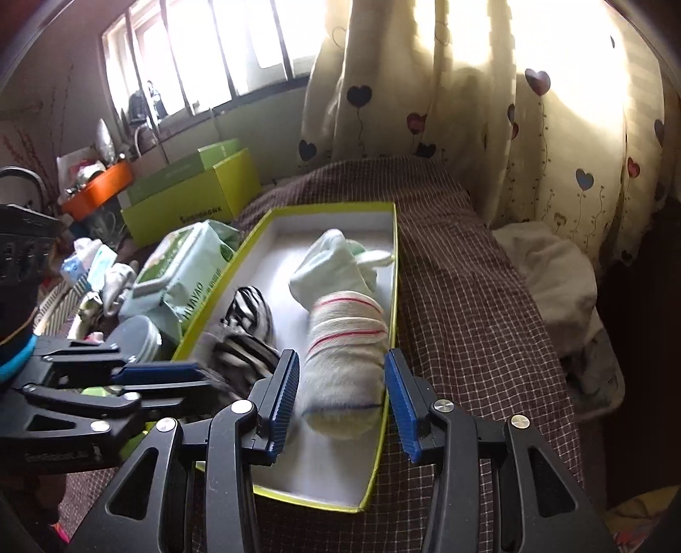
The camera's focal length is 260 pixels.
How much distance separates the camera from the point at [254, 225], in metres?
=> approx. 0.347 metres
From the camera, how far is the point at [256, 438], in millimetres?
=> approx. 68 millimetres
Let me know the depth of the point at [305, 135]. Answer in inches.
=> approx. 18.6 inches
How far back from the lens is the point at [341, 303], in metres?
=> approx. 0.157 metres
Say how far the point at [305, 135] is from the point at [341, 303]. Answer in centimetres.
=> approx. 45.7 centimetres
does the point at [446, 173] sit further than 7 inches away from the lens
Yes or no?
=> yes
